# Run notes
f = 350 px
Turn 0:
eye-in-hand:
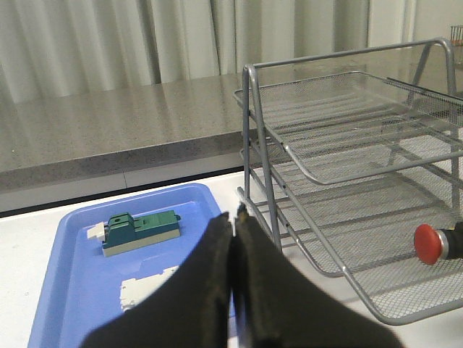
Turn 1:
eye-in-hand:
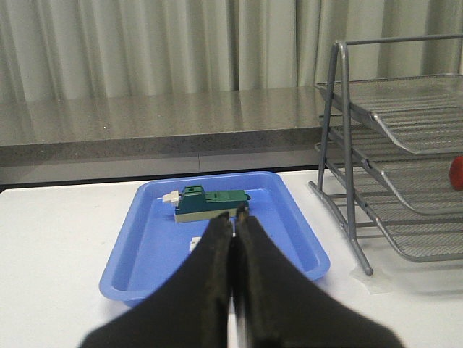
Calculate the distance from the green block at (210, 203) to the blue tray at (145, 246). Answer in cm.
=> 11.9
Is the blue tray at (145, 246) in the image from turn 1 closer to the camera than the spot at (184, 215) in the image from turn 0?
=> Yep
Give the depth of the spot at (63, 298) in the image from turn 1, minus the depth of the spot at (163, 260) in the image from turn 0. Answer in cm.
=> -10.9
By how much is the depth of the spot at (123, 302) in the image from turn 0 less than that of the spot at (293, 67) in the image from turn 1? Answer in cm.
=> 91.4
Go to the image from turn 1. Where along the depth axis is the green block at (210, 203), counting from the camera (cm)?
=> 56.6
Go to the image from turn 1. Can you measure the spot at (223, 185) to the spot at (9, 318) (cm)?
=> 38.1
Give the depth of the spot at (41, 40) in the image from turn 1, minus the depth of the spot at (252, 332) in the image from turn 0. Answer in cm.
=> 122.4
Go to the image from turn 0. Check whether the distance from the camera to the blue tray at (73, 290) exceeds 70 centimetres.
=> Nope
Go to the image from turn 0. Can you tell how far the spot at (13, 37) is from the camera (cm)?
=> 115.7
